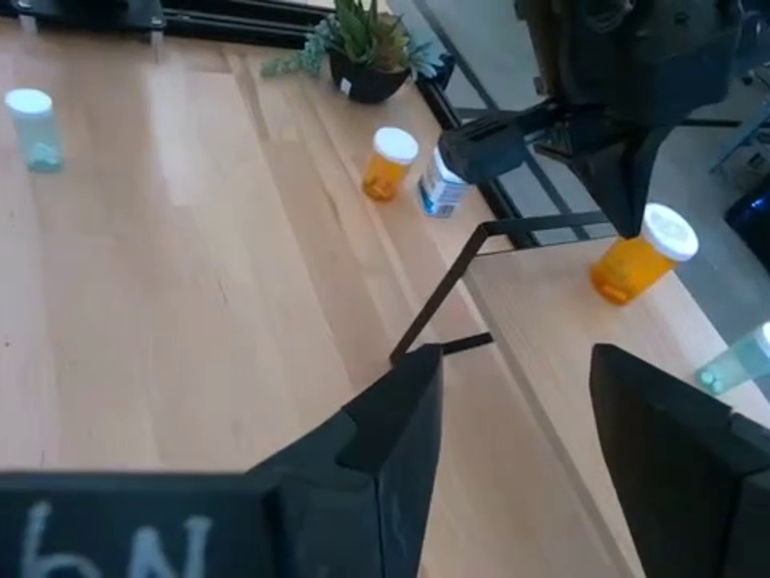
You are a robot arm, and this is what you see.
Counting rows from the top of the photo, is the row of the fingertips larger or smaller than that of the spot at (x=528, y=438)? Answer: smaller
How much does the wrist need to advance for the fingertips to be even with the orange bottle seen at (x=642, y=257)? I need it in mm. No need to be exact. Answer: 246 mm
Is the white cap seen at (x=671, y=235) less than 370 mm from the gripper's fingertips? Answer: yes
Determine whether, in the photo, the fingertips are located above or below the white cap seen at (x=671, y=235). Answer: below
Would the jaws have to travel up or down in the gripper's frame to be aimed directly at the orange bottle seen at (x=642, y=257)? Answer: down
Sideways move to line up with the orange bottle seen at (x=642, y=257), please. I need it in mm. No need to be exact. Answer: right by 112 mm
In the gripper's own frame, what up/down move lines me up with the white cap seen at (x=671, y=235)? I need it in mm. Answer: down by 35 mm
